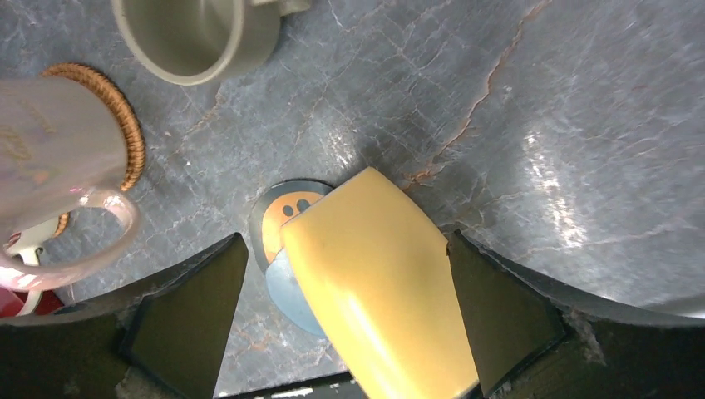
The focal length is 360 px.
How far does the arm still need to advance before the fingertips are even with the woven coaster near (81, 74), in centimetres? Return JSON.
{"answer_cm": 13.8}
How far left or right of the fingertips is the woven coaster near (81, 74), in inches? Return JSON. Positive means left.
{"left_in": 7.2}
